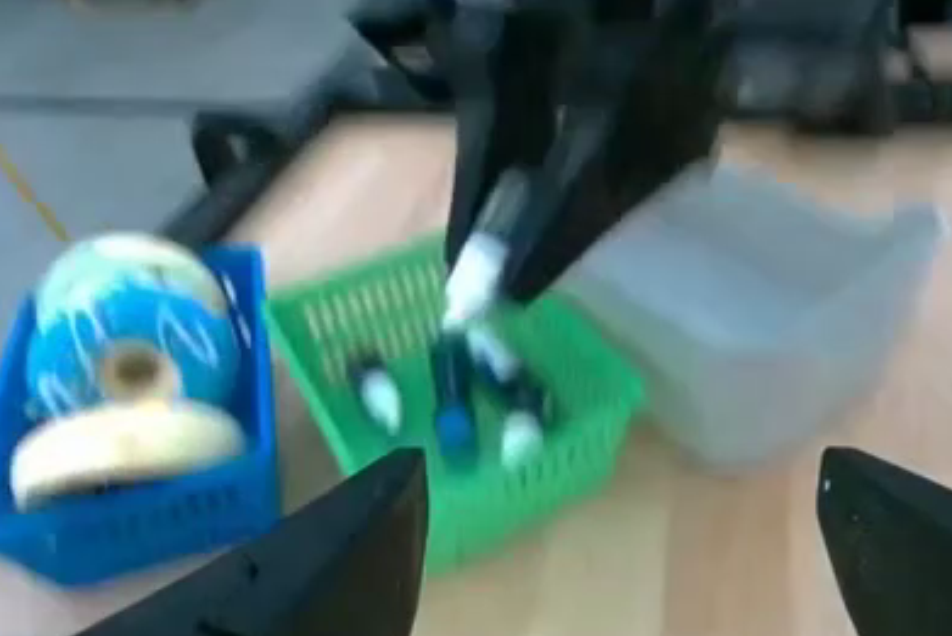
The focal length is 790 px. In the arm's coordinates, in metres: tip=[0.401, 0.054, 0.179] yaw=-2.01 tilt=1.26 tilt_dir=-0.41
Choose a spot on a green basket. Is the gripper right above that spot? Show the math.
Green basket: at (473, 413)
Spot straight below the gripper: below the picture
Error right in the picture ≈ -0.059 m
Error up in the picture ≈ 0.192 m
Picture right, in the arm's axes = (cos(yaw), sin(yaw)) = (cos(-2.01), sin(-2.01)) = (-0.425, -0.905)
Picture up, in the arm's axes = (-sin(yaw), cos(yaw)) = (0.905, -0.425)
Move = error right * picture right + error up * picture up = -0.059 * (-0.425, -0.905) + 0.192 * (0.905, -0.425) = (0.199, -0.028) m
New position = tip + move = (0.401, 0.054) + (0.199, -0.028) = (0.600, 0.026) m
Length of the move = sqrt(0.199^2 + (-0.028)^2) = 0.201 m
Lined up (within 0.02 m)? 0.201 >= 0.02, so no
